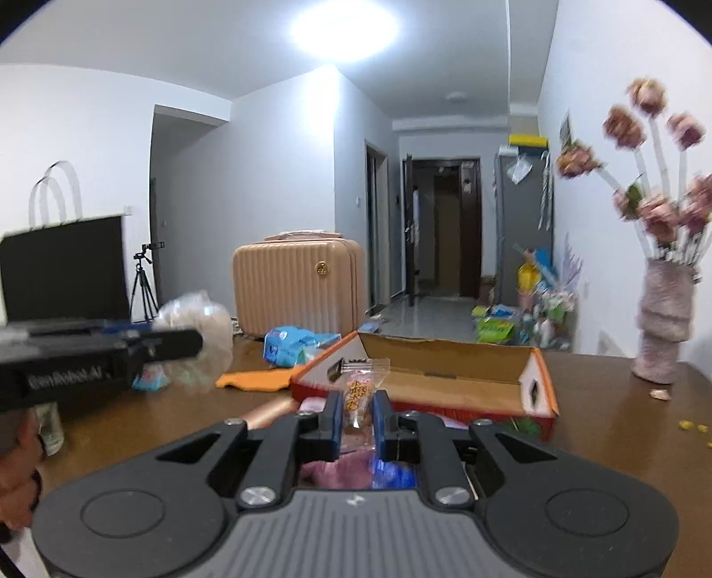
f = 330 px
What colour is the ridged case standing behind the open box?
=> Pinkish beige
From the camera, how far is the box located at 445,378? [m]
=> Approximately 0.56 m
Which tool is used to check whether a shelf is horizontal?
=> A spirit level
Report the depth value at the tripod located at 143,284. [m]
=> Approximately 2.29 m
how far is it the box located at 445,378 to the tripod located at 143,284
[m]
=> Approximately 2.60 m
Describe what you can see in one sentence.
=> A gripper holds a small clear packet over a cluttered table with an open box, a ridged case and a vase of flowers, in a room with a doorway at the back.
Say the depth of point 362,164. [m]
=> Approximately 3.38 m
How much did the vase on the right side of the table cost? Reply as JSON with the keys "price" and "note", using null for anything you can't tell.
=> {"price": null, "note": "The cost of the vase can't be told from the photo."}
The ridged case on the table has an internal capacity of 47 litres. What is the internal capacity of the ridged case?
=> 47 litres
